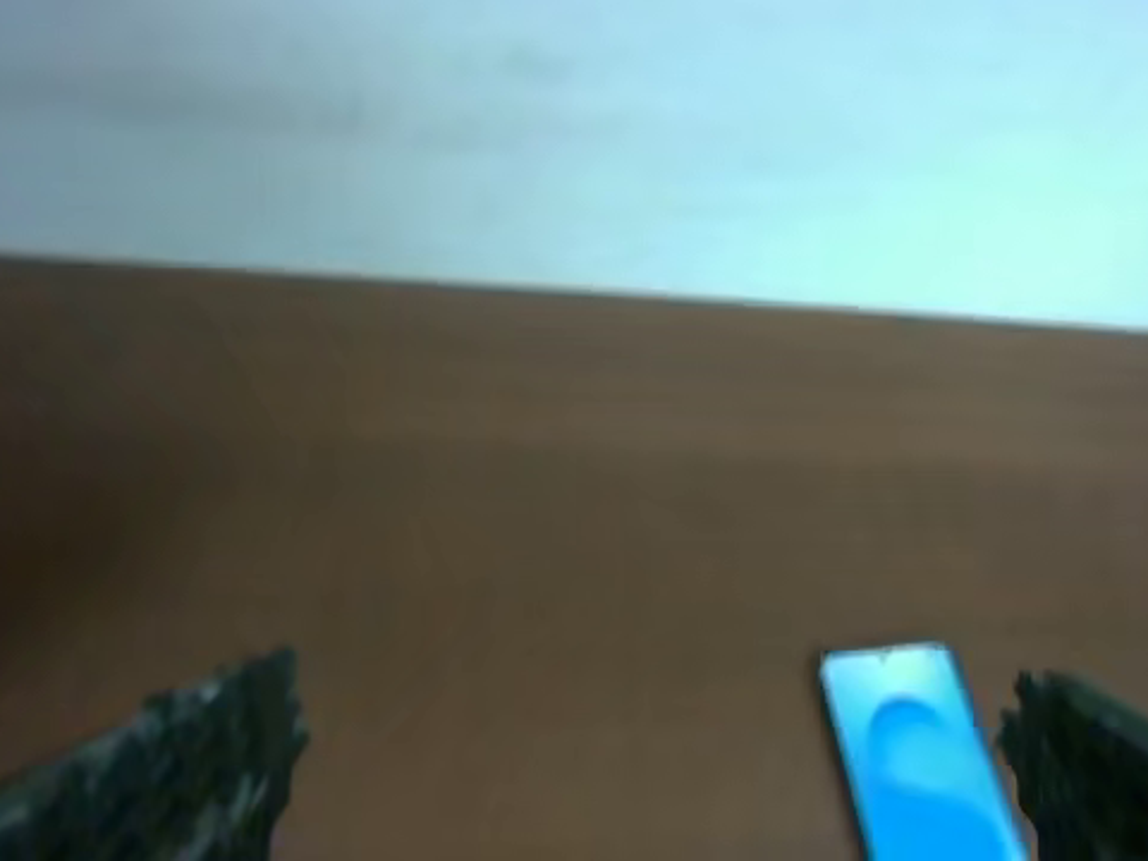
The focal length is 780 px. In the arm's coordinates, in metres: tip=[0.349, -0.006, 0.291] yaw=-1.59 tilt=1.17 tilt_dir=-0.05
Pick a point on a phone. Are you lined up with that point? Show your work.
Phone: at (919, 747)
Spot straight below the gripper: below the picture
Error right in the picture: about 0.150 m
Error up in the picture: about 0.100 m
Picture right, in the arm's axes = (cos(yaw), sin(yaw)) = (cos(-1.59), sin(-1.59)) = (-0.019, -1.000)
Picture up, in the arm's axes = (-sin(yaw), cos(yaw)) = (1.000, -0.019)
Move = error right * picture right + error up * picture up = 0.150 * (-0.019, -1.000) + 0.100 * (1.000, -0.019) = (0.097, -0.152) m
Goal = tip + move = (0.349, -0.006) + (0.097, -0.152) = (0.446, -0.158) m
Length of the move = sqrt(0.097^2 + (-0.152)^2) = 0.180 m
Lined up (within 0.02 m)? 0.180 >= 0.02, so no
